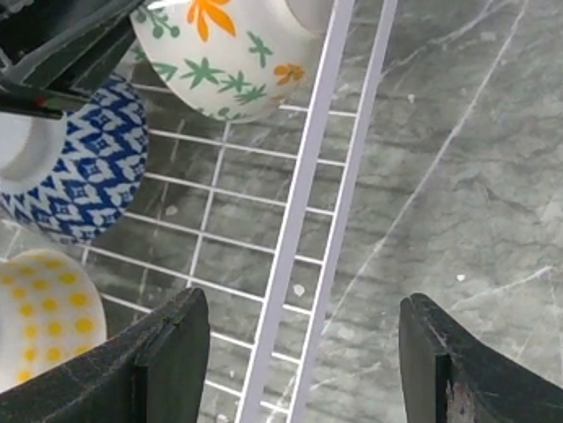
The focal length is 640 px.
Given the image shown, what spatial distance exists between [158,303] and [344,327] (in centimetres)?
13.6

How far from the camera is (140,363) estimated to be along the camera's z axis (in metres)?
0.10

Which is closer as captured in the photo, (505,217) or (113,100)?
(505,217)

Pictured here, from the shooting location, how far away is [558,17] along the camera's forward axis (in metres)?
0.34

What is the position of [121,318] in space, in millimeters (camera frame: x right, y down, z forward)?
(-109, 73, 445)

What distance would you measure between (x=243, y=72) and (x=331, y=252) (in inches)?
4.01

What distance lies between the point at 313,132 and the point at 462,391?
201 mm

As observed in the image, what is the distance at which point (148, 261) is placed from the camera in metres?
0.44

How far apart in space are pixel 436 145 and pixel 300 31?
121 millimetres

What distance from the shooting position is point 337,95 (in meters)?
0.39

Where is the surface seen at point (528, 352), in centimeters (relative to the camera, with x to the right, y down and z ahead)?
(12.6, 7.2, 31.6)

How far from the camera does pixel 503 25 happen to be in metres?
0.35

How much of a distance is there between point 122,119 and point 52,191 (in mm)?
58

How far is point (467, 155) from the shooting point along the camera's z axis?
13.71 inches

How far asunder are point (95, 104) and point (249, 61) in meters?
0.14

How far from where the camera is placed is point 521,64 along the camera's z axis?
13.47 inches

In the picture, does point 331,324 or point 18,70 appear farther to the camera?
point 331,324

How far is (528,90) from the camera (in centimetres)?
33.8

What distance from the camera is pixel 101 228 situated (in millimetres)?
397

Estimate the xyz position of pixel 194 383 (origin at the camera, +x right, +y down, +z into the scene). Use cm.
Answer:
(-1.8, 3.5, 13.3)

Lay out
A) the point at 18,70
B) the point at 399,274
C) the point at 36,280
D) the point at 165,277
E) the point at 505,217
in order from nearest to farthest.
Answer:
the point at 18,70
the point at 505,217
the point at 399,274
the point at 36,280
the point at 165,277

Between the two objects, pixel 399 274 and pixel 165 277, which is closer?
pixel 399 274

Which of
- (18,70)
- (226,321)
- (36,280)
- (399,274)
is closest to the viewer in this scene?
(18,70)
